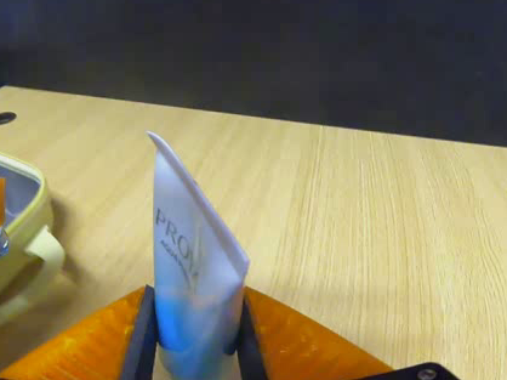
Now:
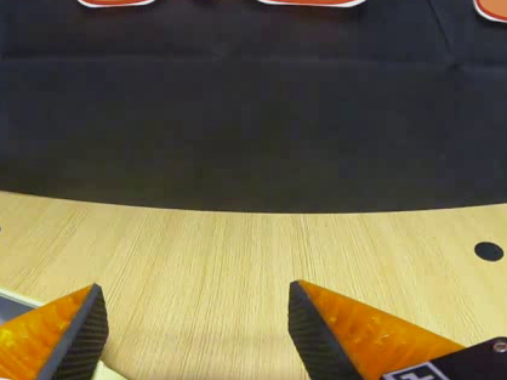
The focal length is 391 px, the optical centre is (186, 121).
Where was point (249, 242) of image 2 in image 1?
[256, 146]
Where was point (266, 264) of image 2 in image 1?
[268, 168]
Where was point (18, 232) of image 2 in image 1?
[32, 120]
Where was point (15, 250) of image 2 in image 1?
[23, 133]
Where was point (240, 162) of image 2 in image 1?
[253, 54]
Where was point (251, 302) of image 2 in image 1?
[235, 199]
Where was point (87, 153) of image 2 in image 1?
[105, 43]
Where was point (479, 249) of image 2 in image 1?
out of view
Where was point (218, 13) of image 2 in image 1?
out of view
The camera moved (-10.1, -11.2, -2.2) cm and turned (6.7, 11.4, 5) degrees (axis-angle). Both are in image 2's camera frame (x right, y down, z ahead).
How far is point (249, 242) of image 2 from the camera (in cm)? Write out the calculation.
Same point in image 1: (256, 146)
Lens distortion: too large to triangulate
Depth by eye ≈ 55.9 cm
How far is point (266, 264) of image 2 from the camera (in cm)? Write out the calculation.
Same point in image 1: (268, 168)
Lens distortion: too large to triangulate
Depth by eye ≈ 50.8 cm
